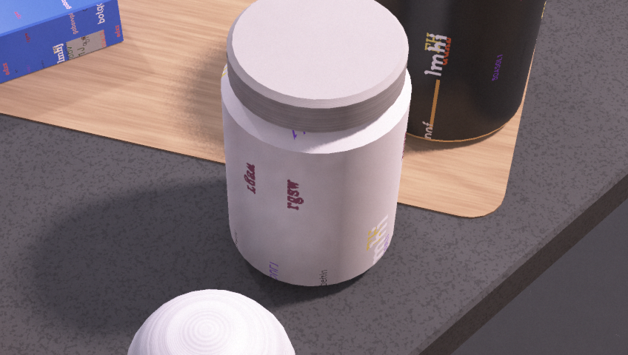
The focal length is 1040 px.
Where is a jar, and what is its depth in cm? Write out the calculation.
Position in the image: (314, 135)
Edges: (224, 143), (404, 143)
Apparent span = 404 - 224 = 180 px
Actual span ~ 6.2 cm
Depth = focal length * actual span / apparent span = 1040 * 6.2 / 180 = 35.8 cm
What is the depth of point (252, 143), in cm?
34.2
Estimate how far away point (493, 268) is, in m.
0.41
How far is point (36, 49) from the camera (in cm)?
46.4
